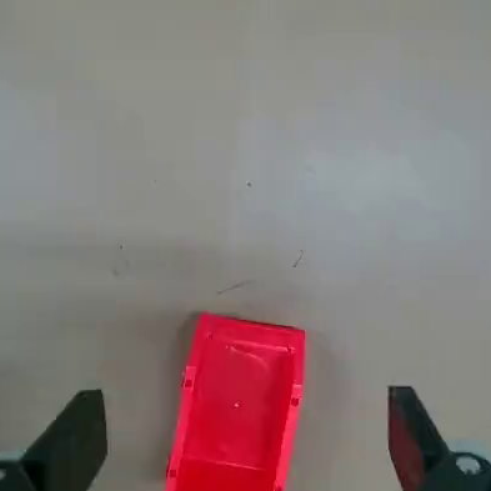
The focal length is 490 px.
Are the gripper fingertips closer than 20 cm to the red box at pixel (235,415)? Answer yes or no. no
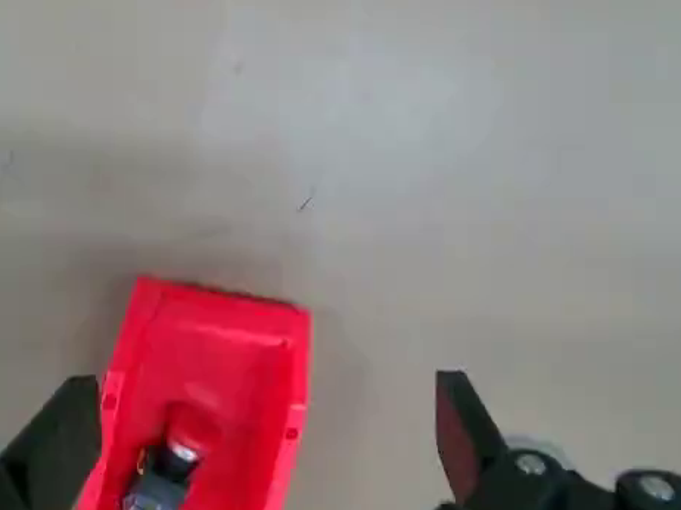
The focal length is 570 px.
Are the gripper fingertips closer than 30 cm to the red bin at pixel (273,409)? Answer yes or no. yes
